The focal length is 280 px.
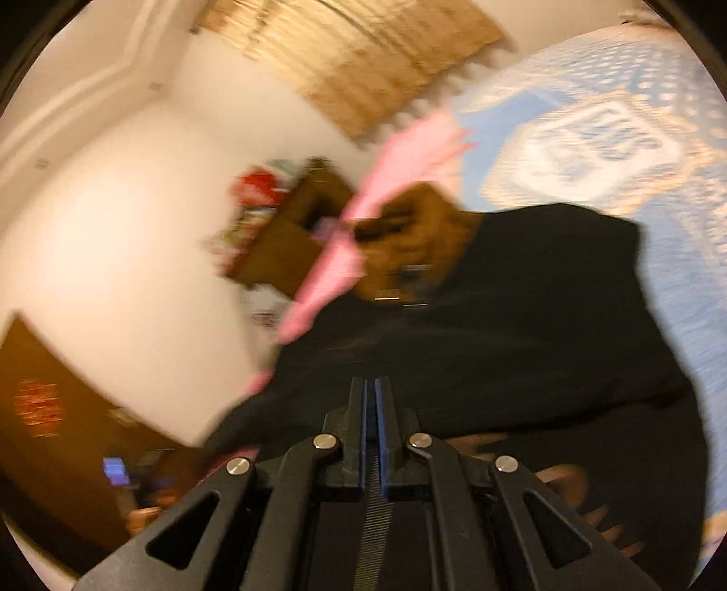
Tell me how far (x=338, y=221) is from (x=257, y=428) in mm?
1902

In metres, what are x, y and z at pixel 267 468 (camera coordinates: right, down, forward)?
(-0.028, 0.045, 0.068)

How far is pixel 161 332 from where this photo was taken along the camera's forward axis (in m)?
1.409

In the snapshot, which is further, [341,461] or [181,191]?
[181,191]

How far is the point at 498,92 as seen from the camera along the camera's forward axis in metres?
0.546

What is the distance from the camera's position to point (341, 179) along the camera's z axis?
2089mm

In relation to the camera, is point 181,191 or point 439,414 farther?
point 181,191

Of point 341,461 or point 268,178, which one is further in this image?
point 268,178

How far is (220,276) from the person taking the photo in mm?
1773

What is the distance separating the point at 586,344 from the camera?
0.391 feet

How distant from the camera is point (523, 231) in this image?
0.206 meters

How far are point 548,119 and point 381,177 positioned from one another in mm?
540

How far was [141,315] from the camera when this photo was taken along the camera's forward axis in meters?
1.333

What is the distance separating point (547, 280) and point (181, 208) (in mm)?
2238

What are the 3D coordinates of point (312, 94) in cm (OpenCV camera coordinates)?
(-38.3, -158.1, 154.2)

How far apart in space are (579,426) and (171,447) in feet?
5.694

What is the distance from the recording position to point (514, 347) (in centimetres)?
16.1
